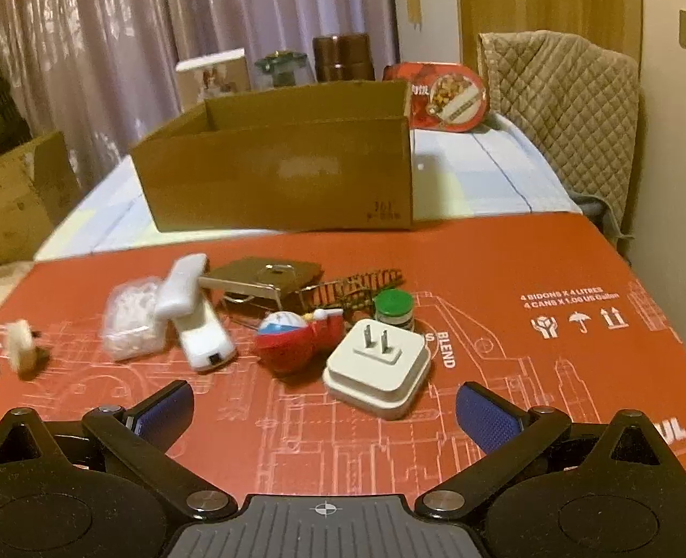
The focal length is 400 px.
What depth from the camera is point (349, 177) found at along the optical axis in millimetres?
415

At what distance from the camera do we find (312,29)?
1.34 metres

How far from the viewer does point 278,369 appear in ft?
0.94

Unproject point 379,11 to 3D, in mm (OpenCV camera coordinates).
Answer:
(153, -1041, 1317)

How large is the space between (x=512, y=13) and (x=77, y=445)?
3.065ft

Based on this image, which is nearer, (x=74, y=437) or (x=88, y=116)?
(x=74, y=437)

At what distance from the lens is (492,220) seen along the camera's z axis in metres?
0.45

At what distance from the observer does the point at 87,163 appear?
5.348 ft

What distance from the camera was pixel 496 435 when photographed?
0.10 m

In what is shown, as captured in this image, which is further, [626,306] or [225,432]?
[626,306]

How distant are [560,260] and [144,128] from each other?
69.08 inches

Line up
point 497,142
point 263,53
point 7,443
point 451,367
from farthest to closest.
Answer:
1. point 263,53
2. point 497,142
3. point 451,367
4. point 7,443

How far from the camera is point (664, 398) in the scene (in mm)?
229

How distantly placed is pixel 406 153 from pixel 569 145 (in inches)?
23.97

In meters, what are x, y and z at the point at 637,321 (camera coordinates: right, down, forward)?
(0.269, 0.037, 0.294)

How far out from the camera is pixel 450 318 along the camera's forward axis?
331 mm

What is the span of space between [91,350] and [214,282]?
0.481 ft

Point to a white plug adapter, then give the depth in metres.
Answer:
(376, 365), 0.264 metres
